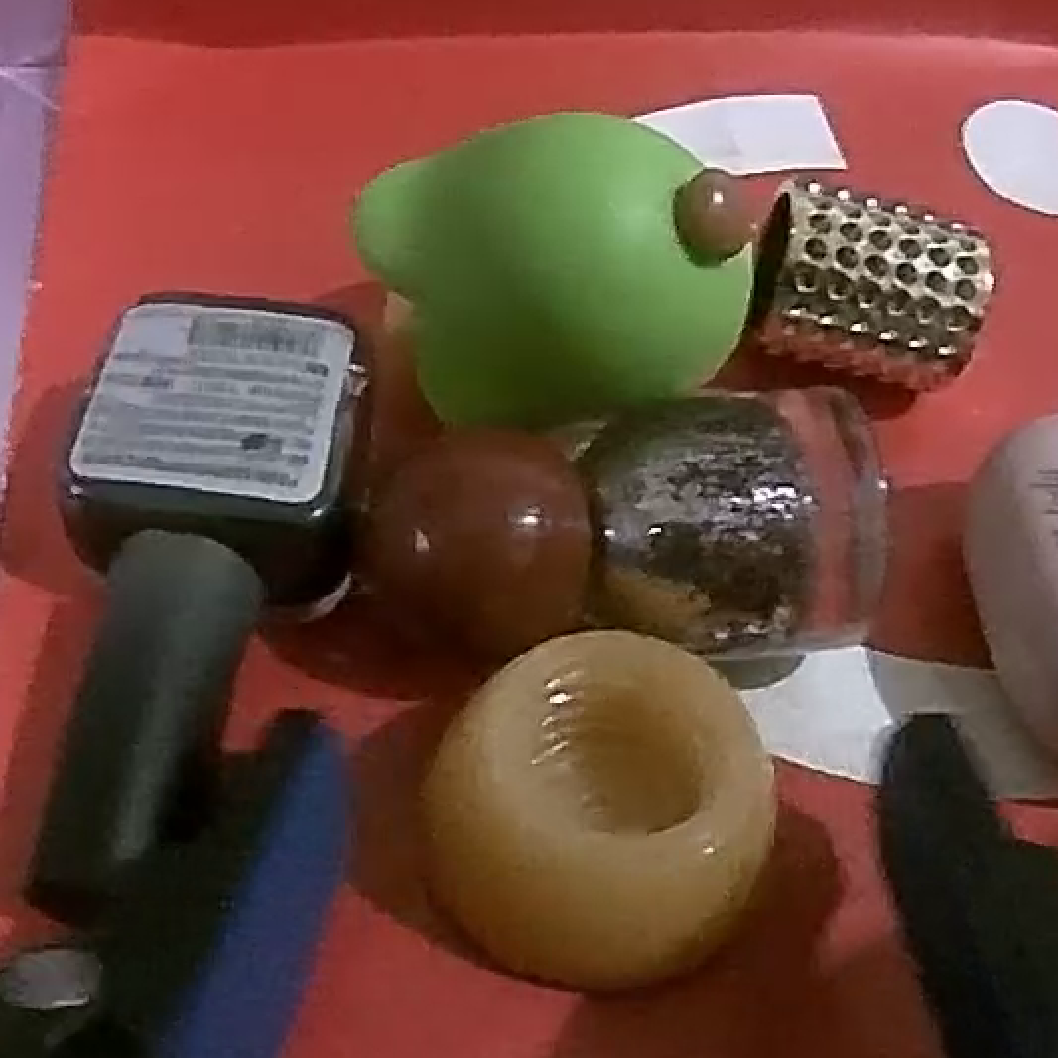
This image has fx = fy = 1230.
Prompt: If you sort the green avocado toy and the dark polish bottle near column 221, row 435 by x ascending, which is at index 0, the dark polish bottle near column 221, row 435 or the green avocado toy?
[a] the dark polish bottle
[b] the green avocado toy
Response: a

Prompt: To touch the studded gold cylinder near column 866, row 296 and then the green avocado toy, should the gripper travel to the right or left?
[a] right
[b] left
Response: b

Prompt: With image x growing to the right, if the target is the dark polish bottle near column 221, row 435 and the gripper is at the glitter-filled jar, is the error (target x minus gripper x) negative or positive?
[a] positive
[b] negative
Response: b

